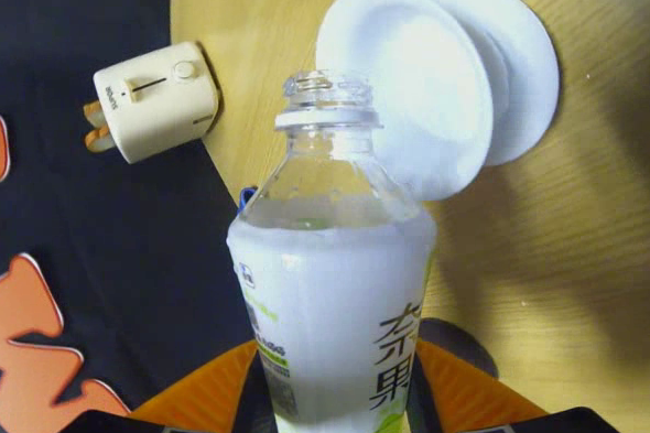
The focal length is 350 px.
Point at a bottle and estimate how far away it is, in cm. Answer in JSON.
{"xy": [331, 234], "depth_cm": 7.9}
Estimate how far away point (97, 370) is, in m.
0.439
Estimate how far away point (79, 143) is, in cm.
51.6
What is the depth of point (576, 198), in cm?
12.1
